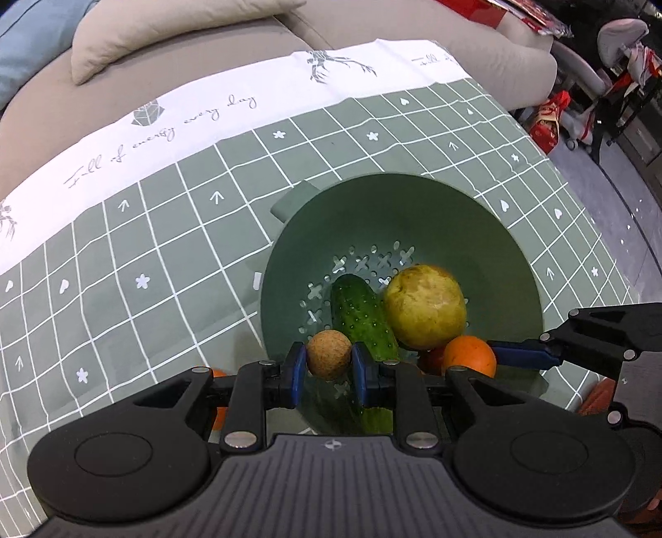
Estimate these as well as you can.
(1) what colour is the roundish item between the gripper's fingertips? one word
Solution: Brown
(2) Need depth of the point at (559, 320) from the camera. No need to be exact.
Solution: 276mm
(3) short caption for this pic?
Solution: Gripper over a table with produce
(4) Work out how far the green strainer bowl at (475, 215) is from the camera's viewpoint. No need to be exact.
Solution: 218mm
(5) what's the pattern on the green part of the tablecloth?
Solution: White grid with small symbols
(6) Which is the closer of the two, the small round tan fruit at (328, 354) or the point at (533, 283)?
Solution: The small round tan fruit at (328, 354)
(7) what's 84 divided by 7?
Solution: 12
